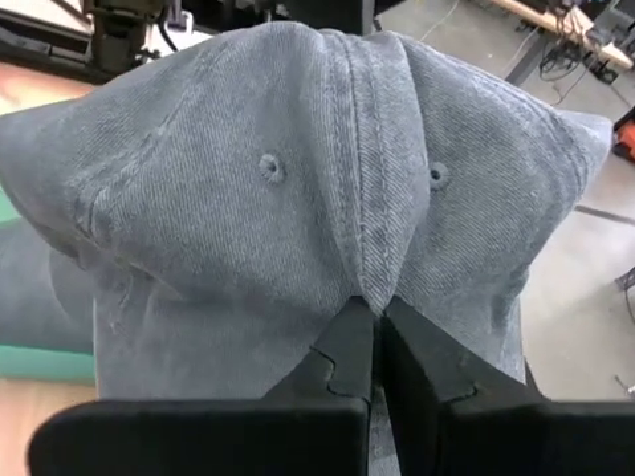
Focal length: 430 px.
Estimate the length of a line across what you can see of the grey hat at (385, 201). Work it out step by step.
Real span ~ 16.1 cm
Opposite edges: (35, 226), (583, 187)
Span in pixels = sqrt((583 - 35)**2 + (226 - 187)**2) = 549 px
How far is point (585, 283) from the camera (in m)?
2.160
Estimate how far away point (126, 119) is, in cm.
12.0
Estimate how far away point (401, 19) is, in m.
3.045
